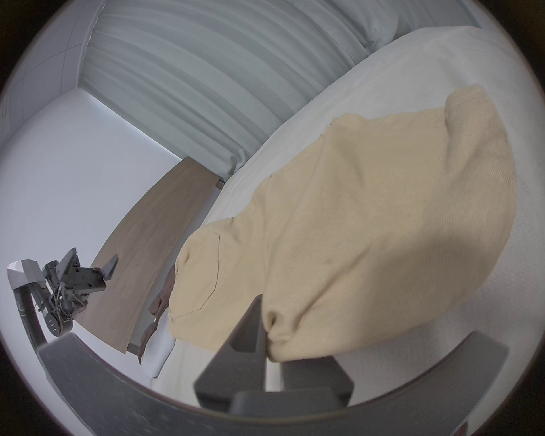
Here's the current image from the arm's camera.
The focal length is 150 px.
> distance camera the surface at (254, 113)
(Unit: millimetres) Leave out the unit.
894
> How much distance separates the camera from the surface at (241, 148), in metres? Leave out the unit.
1.137
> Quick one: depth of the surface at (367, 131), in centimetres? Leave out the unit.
11.9
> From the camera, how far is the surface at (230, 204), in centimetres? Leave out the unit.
54.5
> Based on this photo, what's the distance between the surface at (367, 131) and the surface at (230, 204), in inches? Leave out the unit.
19.6
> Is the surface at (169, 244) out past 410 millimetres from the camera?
yes
